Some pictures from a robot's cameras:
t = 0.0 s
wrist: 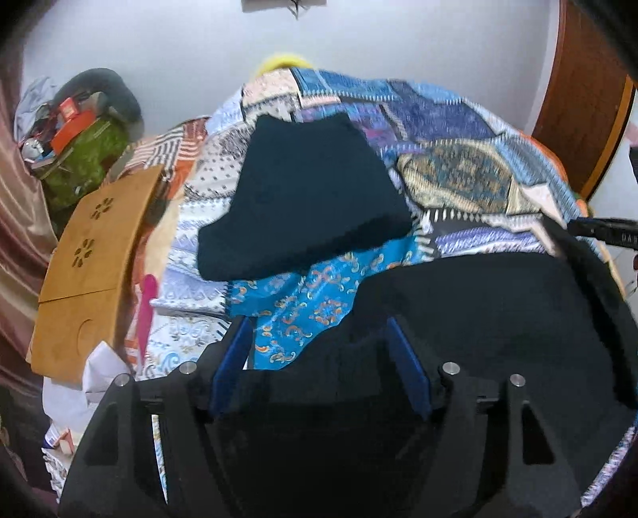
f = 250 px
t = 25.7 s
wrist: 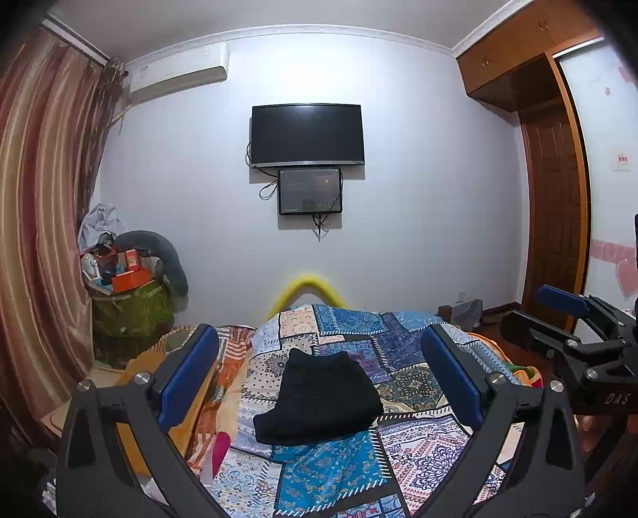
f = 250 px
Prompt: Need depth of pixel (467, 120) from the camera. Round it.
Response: roughly 60 inches

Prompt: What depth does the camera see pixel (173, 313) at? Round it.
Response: roughly 60 inches

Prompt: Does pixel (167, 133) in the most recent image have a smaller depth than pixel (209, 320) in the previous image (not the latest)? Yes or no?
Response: no

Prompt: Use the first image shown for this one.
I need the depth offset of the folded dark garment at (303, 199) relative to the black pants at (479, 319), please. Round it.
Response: roughly 6 inches

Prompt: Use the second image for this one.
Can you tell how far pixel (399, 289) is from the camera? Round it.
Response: roughly 68 inches

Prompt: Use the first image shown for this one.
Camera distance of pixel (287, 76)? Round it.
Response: roughly 19 inches

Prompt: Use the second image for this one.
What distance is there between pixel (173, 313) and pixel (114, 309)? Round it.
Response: roughly 20 inches

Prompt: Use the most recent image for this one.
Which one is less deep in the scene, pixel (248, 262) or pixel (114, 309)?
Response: pixel (114, 309)

